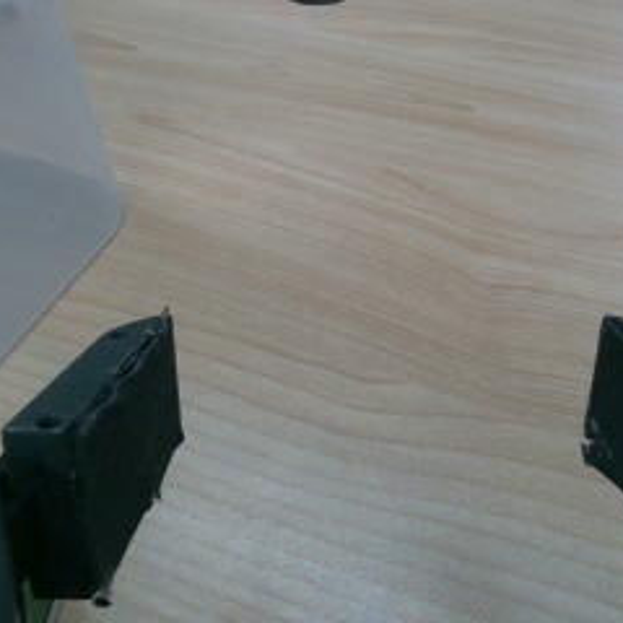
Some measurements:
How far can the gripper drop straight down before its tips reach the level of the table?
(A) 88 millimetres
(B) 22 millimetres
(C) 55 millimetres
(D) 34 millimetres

(C) 55 millimetres

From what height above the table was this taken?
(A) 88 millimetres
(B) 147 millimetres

(B) 147 millimetres

